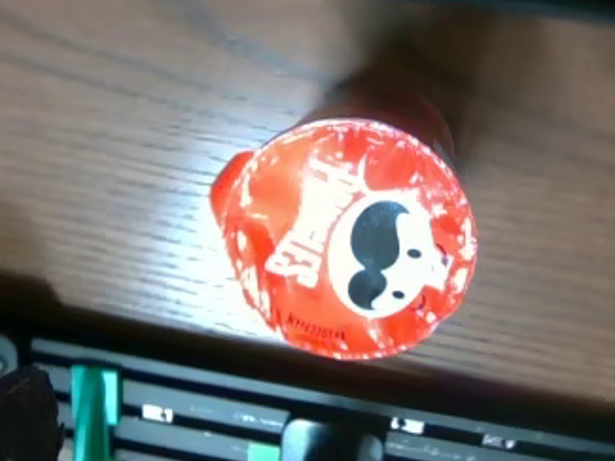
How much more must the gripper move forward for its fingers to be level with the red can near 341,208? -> 3.1 in
